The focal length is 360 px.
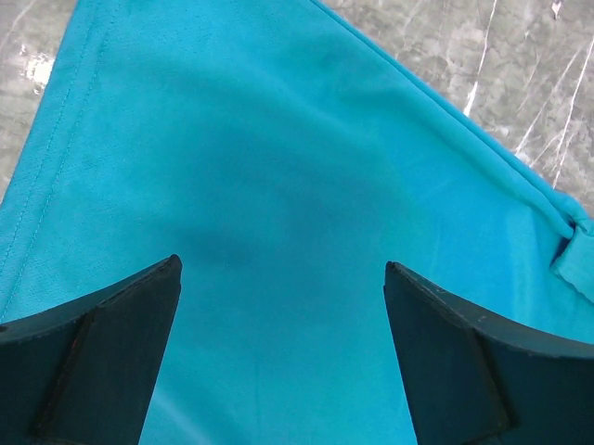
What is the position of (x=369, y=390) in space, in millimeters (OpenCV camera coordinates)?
(58, 129, 282)

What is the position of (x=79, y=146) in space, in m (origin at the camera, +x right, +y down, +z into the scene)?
(-0.111, -0.041, 0.185)

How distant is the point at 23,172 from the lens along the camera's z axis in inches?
7.11

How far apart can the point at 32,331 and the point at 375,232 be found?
0.685ft

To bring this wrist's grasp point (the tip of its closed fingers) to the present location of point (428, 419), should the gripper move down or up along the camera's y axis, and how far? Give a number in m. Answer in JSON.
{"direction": "down", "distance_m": 0.037}

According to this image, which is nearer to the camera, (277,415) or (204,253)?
(204,253)

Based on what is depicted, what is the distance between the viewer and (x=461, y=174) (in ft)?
0.864

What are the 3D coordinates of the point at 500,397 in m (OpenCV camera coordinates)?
(0.037, 0.031, 0.065)

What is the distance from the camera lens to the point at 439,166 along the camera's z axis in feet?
0.840

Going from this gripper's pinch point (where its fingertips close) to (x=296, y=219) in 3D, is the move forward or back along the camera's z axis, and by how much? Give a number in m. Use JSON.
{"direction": "forward", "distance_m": 0.082}

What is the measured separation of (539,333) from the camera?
78 mm

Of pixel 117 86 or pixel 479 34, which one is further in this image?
pixel 479 34

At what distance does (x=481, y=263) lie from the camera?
0.288m

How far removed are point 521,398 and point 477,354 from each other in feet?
0.046

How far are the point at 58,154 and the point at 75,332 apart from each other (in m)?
0.139

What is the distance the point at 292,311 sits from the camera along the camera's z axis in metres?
0.245

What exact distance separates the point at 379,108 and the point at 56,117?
181 millimetres

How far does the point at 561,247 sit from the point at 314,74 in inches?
10.39

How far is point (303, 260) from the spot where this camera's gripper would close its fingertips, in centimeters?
9.1

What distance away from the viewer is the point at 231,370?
9.46 inches

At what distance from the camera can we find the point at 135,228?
0.665 ft

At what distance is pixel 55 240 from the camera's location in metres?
0.191

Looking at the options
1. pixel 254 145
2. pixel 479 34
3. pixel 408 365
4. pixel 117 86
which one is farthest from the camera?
pixel 479 34

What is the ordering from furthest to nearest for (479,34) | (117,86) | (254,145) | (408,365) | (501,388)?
1. (479,34)
2. (254,145)
3. (117,86)
4. (408,365)
5. (501,388)

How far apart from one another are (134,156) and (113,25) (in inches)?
2.53

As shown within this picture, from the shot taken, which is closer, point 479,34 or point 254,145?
point 254,145

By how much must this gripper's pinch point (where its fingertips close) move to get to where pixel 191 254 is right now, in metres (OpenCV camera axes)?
(-0.056, 0.000, 0.066)
